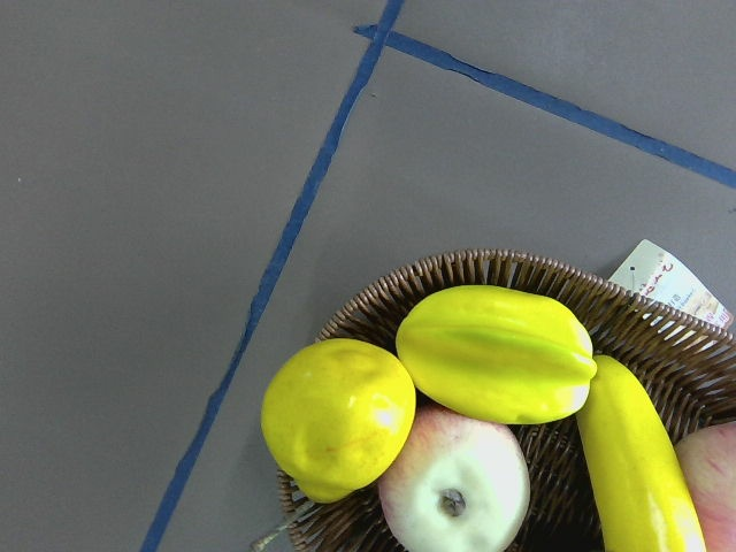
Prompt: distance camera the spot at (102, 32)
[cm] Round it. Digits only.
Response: 35

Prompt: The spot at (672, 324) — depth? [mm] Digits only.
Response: 285

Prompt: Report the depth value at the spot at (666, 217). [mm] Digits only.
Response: 327

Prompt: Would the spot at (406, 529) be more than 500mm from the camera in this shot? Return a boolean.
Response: False

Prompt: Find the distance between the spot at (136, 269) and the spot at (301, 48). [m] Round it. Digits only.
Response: 0.18

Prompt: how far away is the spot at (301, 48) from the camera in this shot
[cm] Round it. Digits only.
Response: 34

